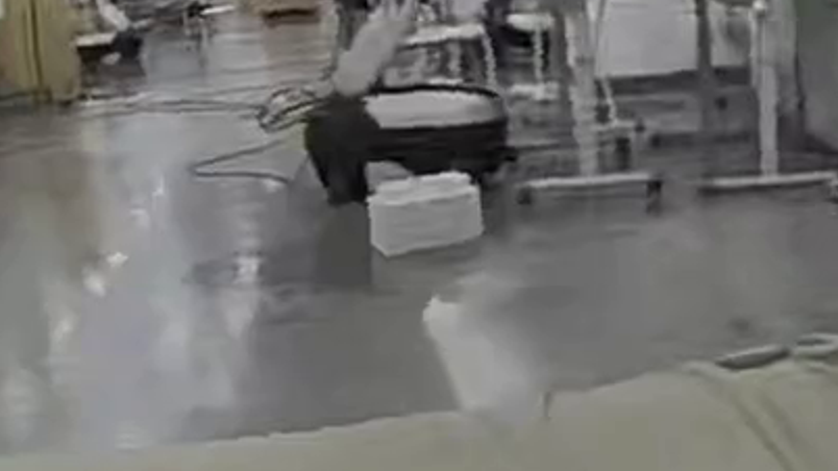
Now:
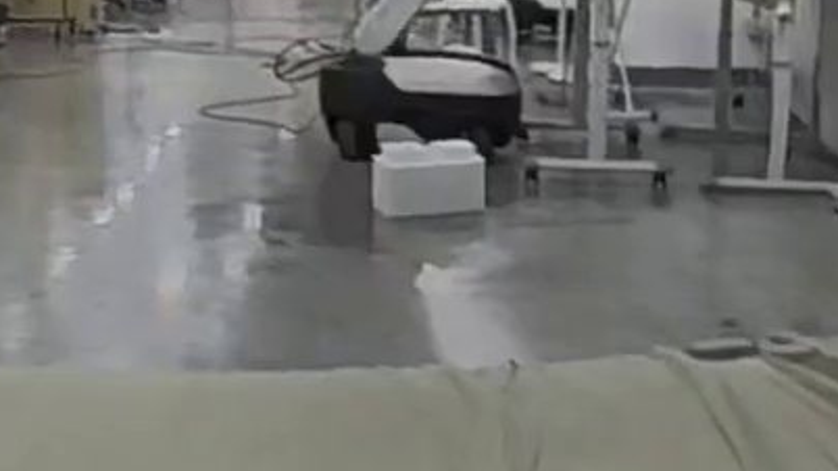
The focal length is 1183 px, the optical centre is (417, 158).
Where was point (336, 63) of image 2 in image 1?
[318, 108]
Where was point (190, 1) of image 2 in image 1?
[164, 60]
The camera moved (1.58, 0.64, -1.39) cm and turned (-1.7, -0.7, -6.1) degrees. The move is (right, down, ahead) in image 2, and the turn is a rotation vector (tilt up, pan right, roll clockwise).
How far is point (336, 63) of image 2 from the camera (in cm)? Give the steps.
Same point in image 1: (318, 108)
Lens distortion: small
Without the rotation = (318, 108) rotated by (1.7, 0.7, 6.1) degrees = (340, 63)
Shift in x = 340 - 336 = 4 px, too small to triangulate
Depth ≈ 411.4 cm
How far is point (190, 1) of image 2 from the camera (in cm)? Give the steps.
Same point in image 1: (164, 60)
Lens distortion: small
Without the rotation = (164, 60) rotated by (1.7, 0.7, 6.1) degrees = (192, -1)
Shift in x = 192 - 190 = 2 px, too small to triangulate
Depth ≈ 682.0 cm
